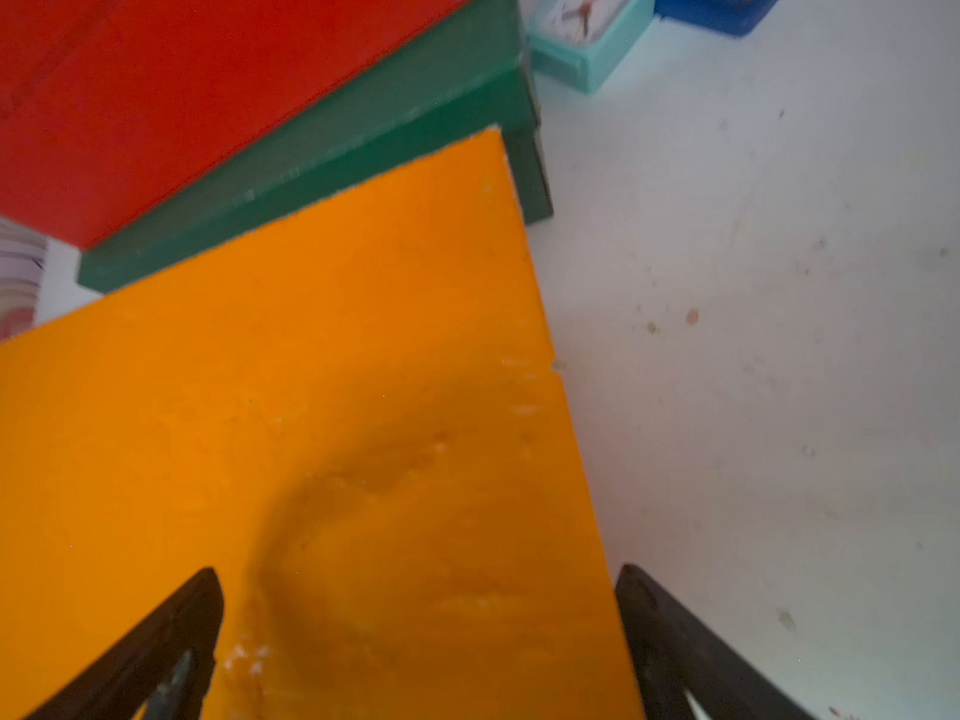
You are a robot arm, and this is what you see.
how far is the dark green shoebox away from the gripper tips 18.9 cm
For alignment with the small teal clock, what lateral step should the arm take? right by 10.3 cm
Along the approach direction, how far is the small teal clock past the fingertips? 26.6 cm
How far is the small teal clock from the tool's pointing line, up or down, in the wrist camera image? up by 14.9 cm
